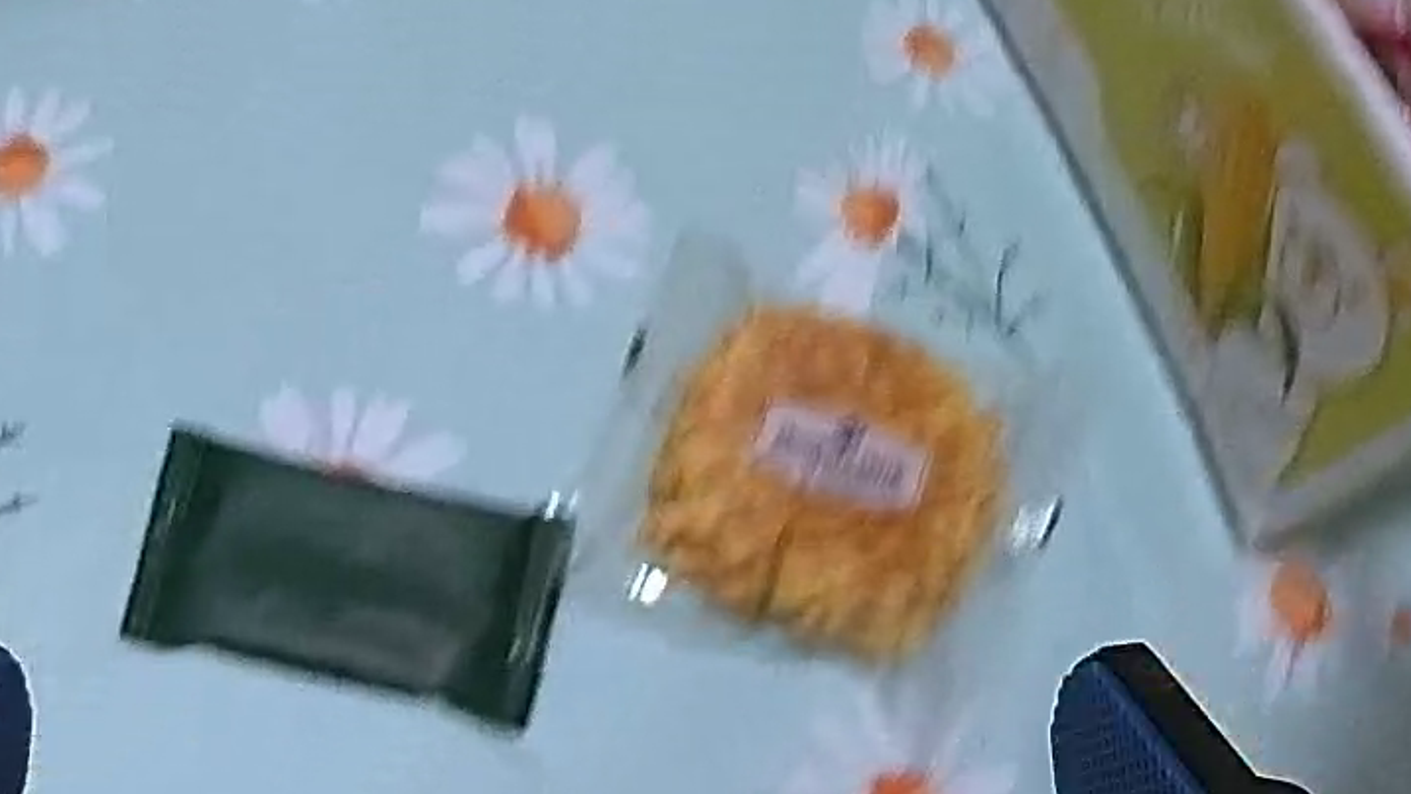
Q: When the dark green snack packet is moved to the lime-green cardboard box at (1140, 24), does it go right or left in the photo?
A: Right.
Q: To bring the dark green snack packet over to the lime-green cardboard box at (1140, 24), does the robot need to move it down or up in the image?
A: Up.
Q: Would the gripper, opening to 90 mm, be too small for the dark green snack packet? (Y/N)
A: N.
